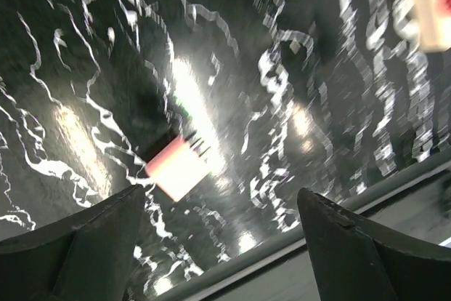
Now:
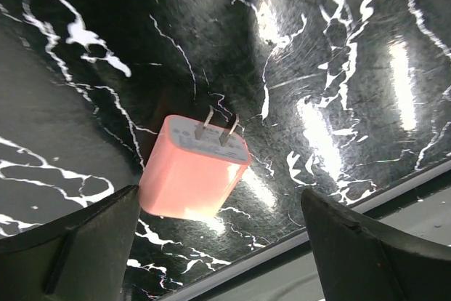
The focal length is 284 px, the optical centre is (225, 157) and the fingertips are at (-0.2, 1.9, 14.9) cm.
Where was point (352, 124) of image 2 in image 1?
[286, 167]
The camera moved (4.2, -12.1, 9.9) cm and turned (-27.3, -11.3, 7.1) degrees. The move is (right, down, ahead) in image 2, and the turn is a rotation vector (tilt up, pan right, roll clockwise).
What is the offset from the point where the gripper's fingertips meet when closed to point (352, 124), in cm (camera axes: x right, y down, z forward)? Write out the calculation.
Same point in image 1: (286, 167)
Lens distortion: small
With the camera's turn undone = (286, 167) rotated by (27.3, 11.3, -7.1) degrees = (352, 4)
Disparity in y = 4 - 124 = -120 px
Pixels from centre = 4 - 157 = -153 px
Depth = (focal length * move down - pixels from centre * move ahead) / disparity = (284 * (-12.1) - (-153) * 9.9) / (-120) = (-3436.4 - (-1514.7)) / (-120) = -1921.7 / (-120) = 16.0 cm
Right of the camera = (x - centre x) * depth / focal length = (352 - 225) * 16.0 / 284 = 7.2 cm
Down from the camera = (y - centre y) * depth / focal length = (124 - 157) * 16.0 / 284 = -1.9 cm
From the fingertips = (right, down, depth) - fingertips = (7.2, -1.9, 16.0) - (-0.2, 1.9, 14.9) = (7.4, -3.8, 1.1) cm
Between the fingers? no
